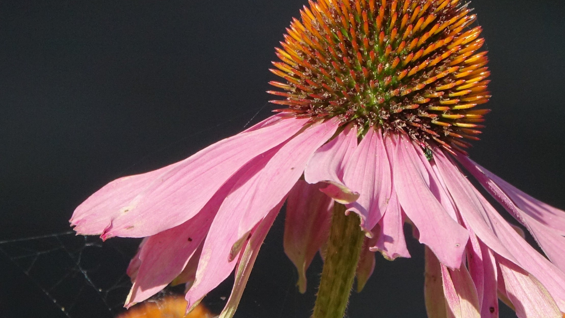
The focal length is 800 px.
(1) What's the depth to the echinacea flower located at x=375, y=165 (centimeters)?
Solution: Roughly 11.7 cm.
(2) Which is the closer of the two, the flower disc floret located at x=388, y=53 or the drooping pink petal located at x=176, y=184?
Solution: The drooping pink petal.
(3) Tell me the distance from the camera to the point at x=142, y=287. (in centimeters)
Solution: Roughly 10.9 cm.
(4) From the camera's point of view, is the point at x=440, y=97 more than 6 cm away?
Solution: Yes.
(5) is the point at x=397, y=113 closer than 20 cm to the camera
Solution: Yes.
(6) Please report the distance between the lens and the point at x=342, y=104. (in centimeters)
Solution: Roughly 13.1 cm.
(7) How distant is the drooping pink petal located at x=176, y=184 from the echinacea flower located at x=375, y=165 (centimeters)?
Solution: Roughly 2.9 cm.
